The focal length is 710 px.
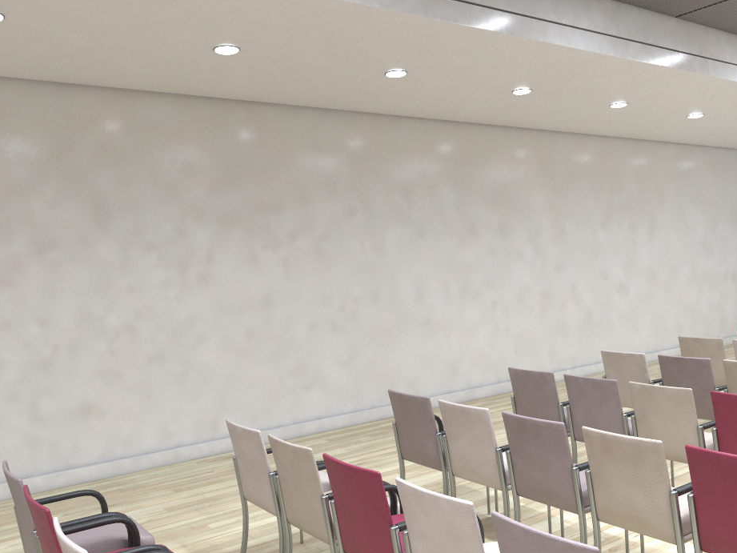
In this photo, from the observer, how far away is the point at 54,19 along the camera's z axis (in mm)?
4638

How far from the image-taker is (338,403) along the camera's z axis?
25.7 ft

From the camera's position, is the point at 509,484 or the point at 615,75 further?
the point at 615,75

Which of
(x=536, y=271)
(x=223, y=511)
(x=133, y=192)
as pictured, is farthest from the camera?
(x=536, y=271)

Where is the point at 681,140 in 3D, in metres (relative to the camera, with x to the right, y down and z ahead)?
(5.06, -2.20, 11.56)

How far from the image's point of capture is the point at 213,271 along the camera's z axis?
6989 millimetres

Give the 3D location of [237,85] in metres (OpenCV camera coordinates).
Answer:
(-1.22, -1.77, 6.56)

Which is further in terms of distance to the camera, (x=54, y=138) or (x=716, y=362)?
(x=716, y=362)

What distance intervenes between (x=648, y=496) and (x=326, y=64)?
4.24 metres

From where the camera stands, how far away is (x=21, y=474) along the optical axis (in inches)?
234

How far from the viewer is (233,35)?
16.9 ft

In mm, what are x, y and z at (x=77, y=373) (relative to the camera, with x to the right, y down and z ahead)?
(-2568, 854, 6217)

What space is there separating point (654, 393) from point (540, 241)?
5348 millimetres

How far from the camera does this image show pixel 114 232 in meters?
6.43

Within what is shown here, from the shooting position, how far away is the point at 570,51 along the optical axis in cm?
609

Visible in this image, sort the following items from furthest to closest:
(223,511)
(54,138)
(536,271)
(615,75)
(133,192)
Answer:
(536,271), (615,75), (133,192), (54,138), (223,511)

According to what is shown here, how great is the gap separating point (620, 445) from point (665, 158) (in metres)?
9.40

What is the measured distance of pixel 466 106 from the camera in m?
8.03

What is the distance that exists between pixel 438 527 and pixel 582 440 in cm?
286

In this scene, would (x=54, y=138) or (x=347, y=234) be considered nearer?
(x=54, y=138)

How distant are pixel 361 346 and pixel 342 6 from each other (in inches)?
166

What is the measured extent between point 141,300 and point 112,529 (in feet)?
10.6

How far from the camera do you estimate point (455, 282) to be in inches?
350
